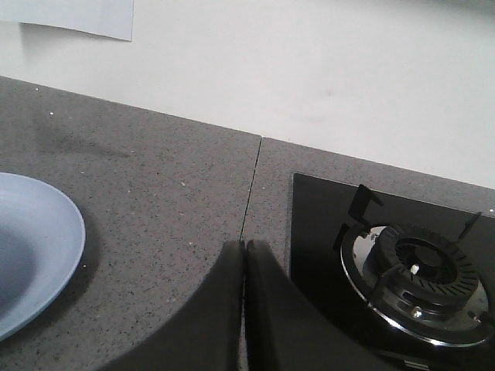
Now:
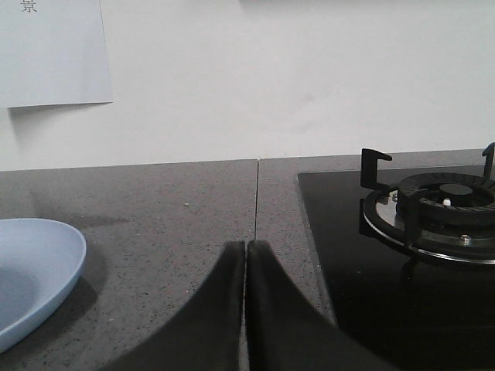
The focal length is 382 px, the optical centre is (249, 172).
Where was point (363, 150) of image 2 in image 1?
[361, 182]
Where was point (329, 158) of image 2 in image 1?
[329, 154]
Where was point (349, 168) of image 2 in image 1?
[344, 176]
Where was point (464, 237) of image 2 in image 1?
[417, 309]
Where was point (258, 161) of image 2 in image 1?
[261, 141]
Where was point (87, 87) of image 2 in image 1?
[106, 18]
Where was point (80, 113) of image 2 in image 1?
[94, 41]
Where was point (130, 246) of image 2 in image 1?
[122, 234]
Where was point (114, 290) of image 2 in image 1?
[102, 289]
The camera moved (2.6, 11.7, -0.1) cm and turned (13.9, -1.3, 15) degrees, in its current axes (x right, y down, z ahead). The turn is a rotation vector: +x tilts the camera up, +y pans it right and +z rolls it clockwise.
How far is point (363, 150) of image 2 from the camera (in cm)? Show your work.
In image 1: (361, 182)
Lens distortion: small
Corrected for the turn = (361, 182) rotated by (-13.9, 1.3, -15) degrees = (385, 244)
Parallax in y = 244 − 150 = 94 px
Pixels from centre = 244 − 172 = 72 px
Depth = (focal length × move down − pixels from centre × move ahead) ÷ parallax = (382 × 11.7 − 72 × (-0.1)) ÷ 94 = (4469.4 − (-7.2)) ÷ 94 = 4476.6 ÷ 94 = 47.6 cm
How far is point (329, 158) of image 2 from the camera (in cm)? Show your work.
In image 1: (329, 154)
Lens distortion: small
Corrected for the turn = (329, 154) rotated by (-13.9, 1.3, -15) degrees = (344, 225)
Parallax in y = 225 − 158 = 67 px
Pixels from centre = 225 − 172 = 53 px
Depth = (focal length × move down − pixels from centre × move ahead) ÷ parallax = (382 × 11.7 − 53 × (-0.1)) ÷ 67 = (4469.4 − (-5.3)) ÷ 67 = 4474.7 ÷ 67 = 66.8 cm
